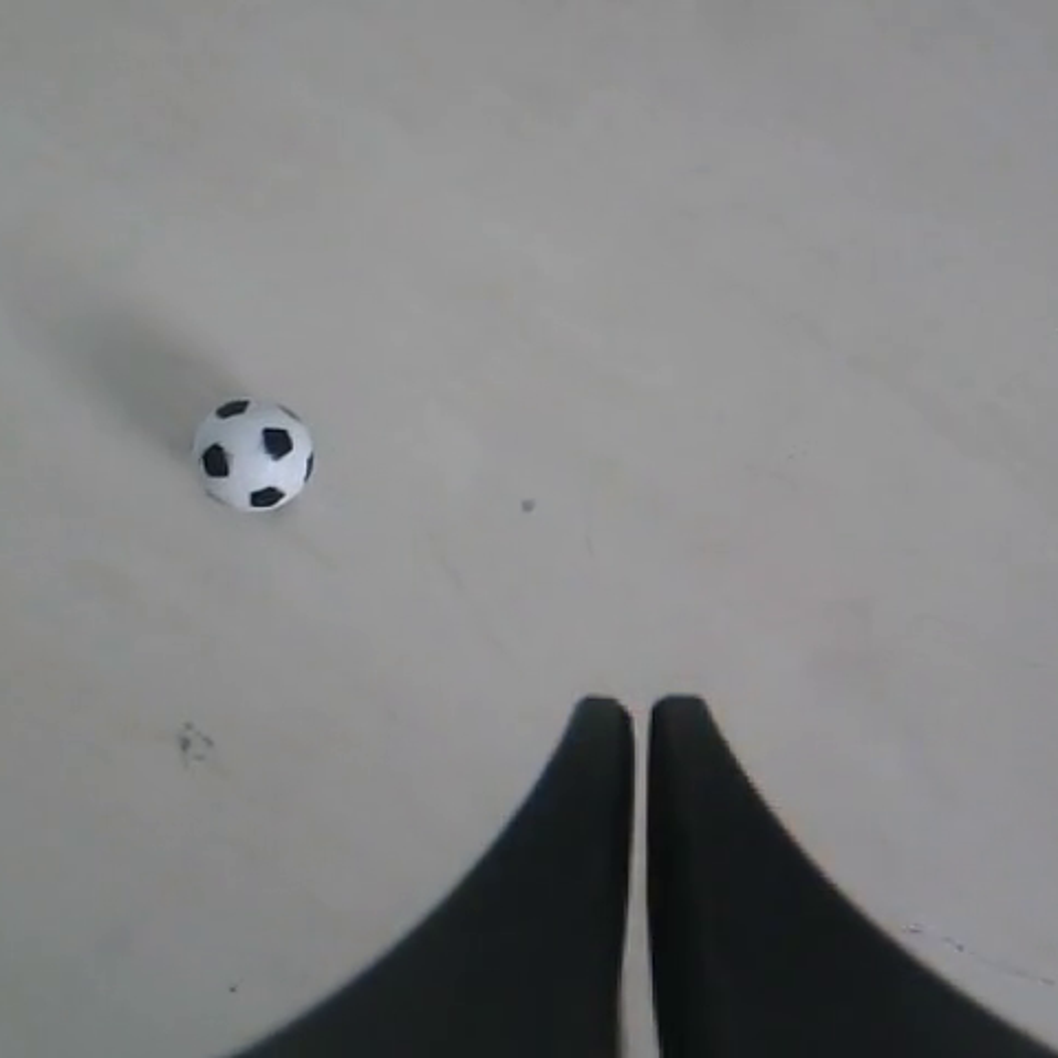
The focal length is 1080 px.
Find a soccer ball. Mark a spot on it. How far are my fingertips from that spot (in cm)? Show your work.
Where the fingertips would meet: pixel (651, 771), depth ≈ 12.0 cm
Soccer ball: pixel (254, 452), depth ≈ 32.3 cm
Forward = object depth - fingertip depth = 32.3 - 12.0 = 20.3 cm
Right of the fingertips ≈ -11.8 cm
Down from the fingertips ≈ -4.1 cm
Total distance = √(forward² + right² + down²) = √(20.3² + (-11.8)² + (-4.1)²) = 23.8 cm
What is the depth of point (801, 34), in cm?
41.6
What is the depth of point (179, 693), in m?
0.335
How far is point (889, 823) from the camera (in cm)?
33.7
